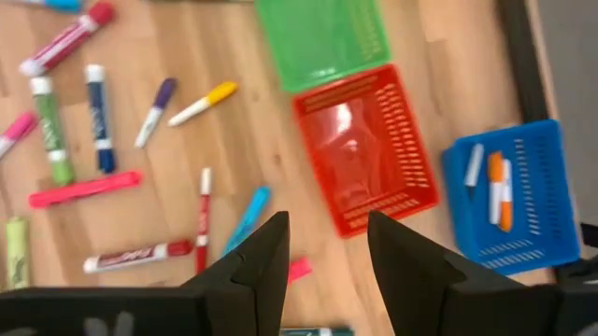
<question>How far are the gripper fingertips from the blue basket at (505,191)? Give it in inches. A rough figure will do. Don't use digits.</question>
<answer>thirteen inches</answer>
